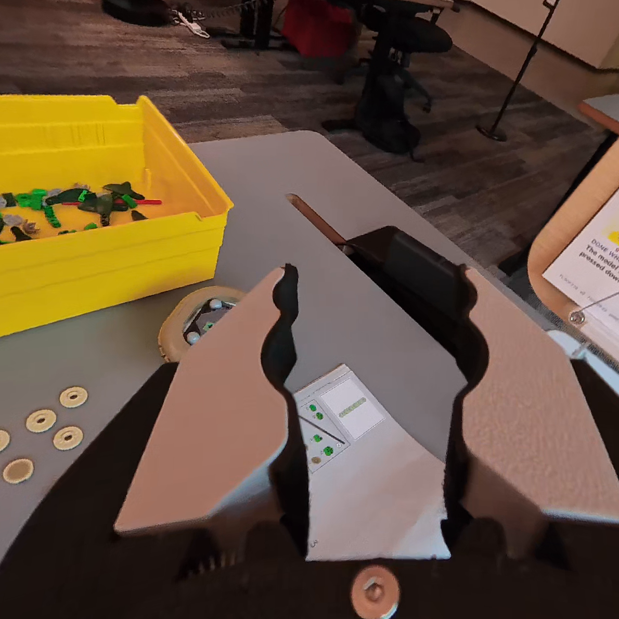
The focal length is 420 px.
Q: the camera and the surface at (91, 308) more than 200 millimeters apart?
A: yes
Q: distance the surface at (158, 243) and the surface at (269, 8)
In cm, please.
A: Looks like 303.4 centimeters.
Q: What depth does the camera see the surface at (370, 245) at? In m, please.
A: The camera is 0.562 meters from the surface at (370, 245).
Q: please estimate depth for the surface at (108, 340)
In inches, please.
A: That's 16.0 inches.
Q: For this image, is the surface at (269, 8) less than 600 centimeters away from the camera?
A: yes
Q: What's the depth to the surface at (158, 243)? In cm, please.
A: Depth: 39.5 centimeters.
